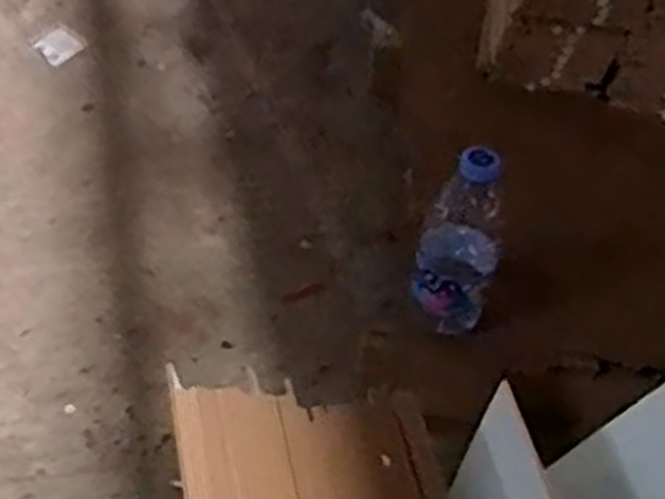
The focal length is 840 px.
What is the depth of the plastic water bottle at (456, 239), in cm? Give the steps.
Edge pixels: (492, 149), (437, 331)
Physical size: about 16.6 cm
Size in the image = sqrt((492 - 437)^2 + (331 - 149)^2) = 190 px
Depth = focal length * physical size / size in the image = 840 * 16.6 / 190 = 73.4 cm
